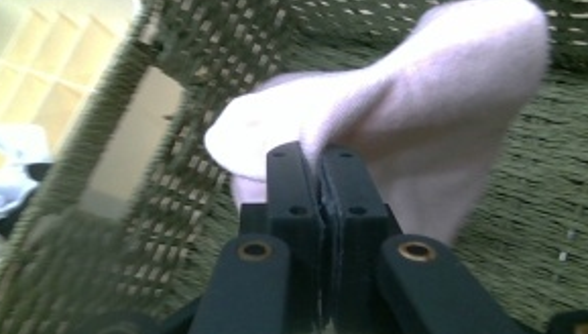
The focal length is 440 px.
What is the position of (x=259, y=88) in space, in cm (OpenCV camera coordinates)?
(-2.3, -5.1, 28.4)

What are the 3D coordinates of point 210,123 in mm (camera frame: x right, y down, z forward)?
(-49, -26, 257)

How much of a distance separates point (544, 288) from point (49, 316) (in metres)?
0.225

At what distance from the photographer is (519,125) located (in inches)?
8.58

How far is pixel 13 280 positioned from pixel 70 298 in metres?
0.033

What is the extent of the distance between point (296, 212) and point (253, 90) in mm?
209

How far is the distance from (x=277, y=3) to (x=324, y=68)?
0.051 m

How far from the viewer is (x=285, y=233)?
78mm

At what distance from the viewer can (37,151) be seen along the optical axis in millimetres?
310

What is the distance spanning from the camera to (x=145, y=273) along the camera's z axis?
253 mm

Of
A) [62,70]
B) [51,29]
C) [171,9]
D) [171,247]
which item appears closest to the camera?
[171,9]

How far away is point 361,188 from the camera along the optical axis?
0.086 m

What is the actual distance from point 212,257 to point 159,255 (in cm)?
3.2

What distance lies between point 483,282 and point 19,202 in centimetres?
29.1

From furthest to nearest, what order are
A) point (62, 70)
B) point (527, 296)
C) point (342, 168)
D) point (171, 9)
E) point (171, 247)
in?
point (62, 70), point (171, 247), point (171, 9), point (527, 296), point (342, 168)

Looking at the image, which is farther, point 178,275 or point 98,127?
point 178,275

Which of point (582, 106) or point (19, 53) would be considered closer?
point (582, 106)

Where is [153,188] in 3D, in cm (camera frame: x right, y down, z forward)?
(-7.7, 1.2, 23.8)

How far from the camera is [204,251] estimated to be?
0.275 metres

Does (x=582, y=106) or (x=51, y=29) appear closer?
(x=582, y=106)

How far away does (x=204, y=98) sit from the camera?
24.8 centimetres

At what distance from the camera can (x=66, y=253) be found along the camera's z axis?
0.206 meters

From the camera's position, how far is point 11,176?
30.8cm
